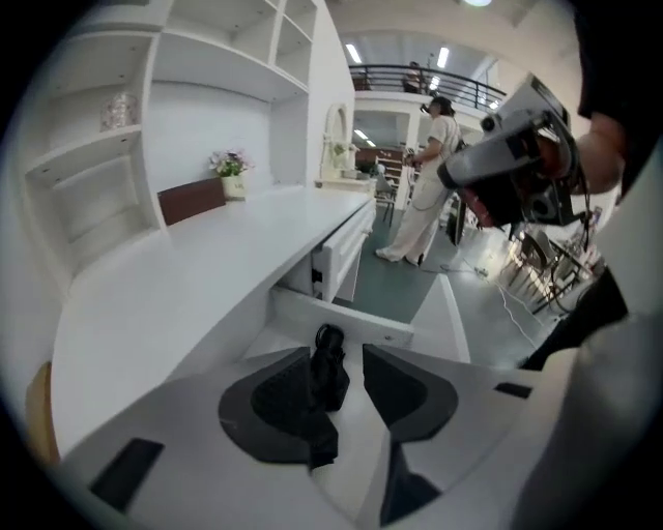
Distance of the spot located at (328, 376) from the lens? [m]
0.201 m
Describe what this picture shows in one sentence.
A gripper reaches toward a black object in an open white drawer, beside a white desk with shelves, while people holding equipment stand in a large room with a balcony.
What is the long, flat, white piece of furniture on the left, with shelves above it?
A white desk
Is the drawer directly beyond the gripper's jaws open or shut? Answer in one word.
Open
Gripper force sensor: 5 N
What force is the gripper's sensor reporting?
5 N
